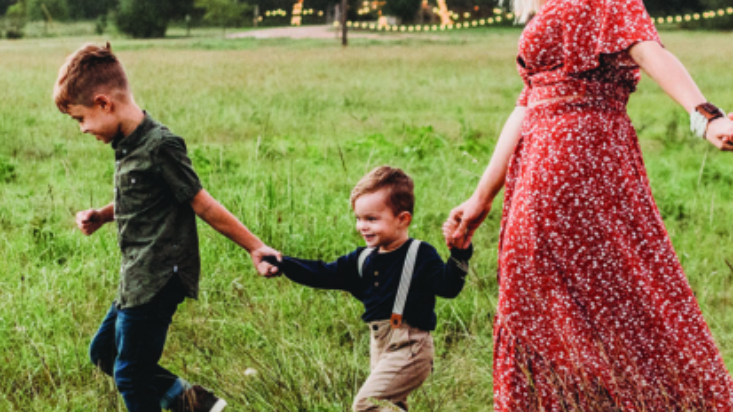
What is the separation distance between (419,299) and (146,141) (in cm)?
109

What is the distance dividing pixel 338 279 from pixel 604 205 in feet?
3.14

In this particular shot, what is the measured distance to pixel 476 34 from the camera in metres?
50.7

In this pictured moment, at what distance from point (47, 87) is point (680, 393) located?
16173mm

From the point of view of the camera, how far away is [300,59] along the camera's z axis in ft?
92.6

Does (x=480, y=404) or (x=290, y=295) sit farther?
(x=290, y=295)

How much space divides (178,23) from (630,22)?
61184 mm

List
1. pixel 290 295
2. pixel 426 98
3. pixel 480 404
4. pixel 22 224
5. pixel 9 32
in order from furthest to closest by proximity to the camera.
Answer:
pixel 9 32, pixel 426 98, pixel 22 224, pixel 290 295, pixel 480 404

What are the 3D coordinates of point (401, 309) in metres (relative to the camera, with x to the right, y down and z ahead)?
(0.12, 0.35, 3.27)

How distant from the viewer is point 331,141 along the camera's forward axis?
10682 millimetres

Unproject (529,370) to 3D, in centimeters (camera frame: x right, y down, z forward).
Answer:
(54, 54, 315)

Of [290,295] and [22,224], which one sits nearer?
[290,295]

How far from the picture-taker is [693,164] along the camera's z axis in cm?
1007

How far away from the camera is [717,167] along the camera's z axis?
386 inches

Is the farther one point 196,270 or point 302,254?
point 302,254

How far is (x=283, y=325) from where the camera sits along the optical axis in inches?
177

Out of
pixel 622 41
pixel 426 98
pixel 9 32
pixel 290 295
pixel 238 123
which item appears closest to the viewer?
pixel 622 41

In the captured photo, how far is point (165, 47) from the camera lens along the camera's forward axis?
42697 millimetres

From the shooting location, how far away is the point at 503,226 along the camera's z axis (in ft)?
10.4

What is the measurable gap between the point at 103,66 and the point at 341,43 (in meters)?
37.5

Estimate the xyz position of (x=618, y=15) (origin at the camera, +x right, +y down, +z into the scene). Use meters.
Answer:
(0.78, -0.59, 2.88)

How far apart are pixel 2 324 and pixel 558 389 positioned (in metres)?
2.60

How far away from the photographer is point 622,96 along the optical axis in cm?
305
